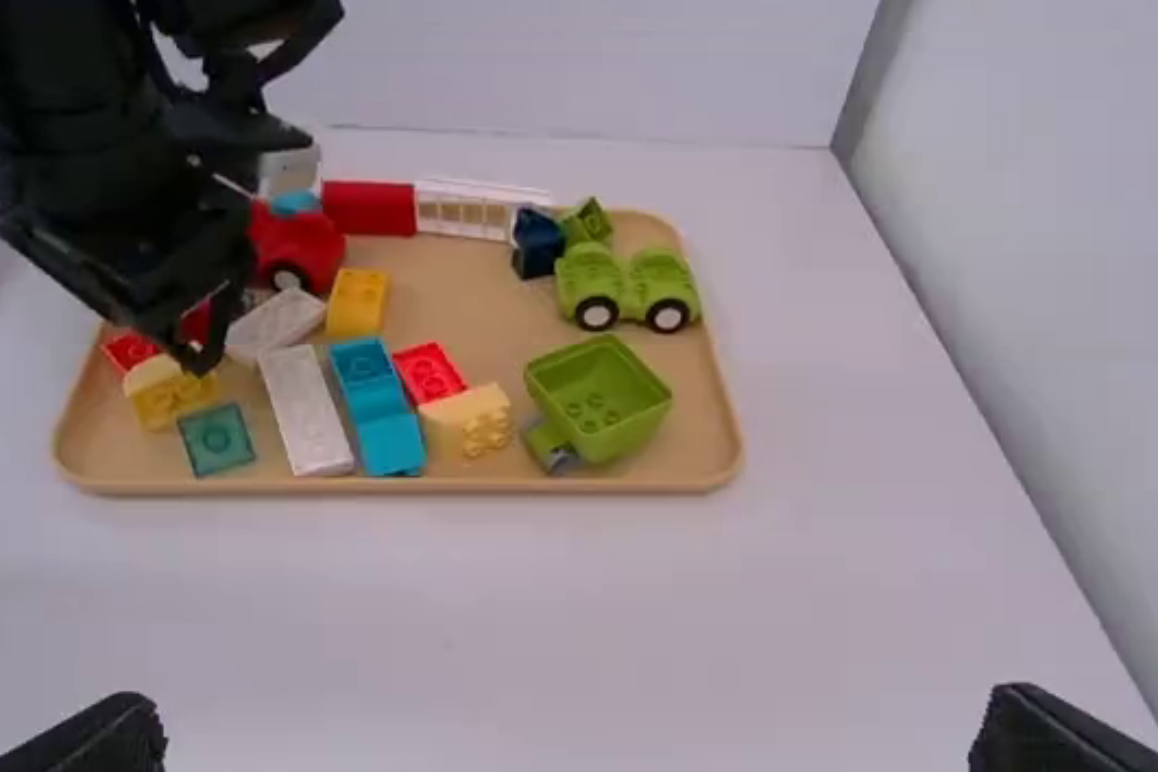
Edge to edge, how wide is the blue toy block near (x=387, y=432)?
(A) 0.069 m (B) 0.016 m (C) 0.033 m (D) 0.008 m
C
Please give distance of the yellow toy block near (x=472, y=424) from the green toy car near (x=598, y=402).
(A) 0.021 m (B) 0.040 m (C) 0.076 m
C
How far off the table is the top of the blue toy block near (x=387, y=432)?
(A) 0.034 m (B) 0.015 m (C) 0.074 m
A
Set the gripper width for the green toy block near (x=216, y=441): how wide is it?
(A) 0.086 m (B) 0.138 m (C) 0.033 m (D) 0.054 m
C
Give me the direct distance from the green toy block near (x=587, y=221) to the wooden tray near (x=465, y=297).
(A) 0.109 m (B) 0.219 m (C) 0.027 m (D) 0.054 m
A
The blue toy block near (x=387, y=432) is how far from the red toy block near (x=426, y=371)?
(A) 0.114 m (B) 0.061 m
B
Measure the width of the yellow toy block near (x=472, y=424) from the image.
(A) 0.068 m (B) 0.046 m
B
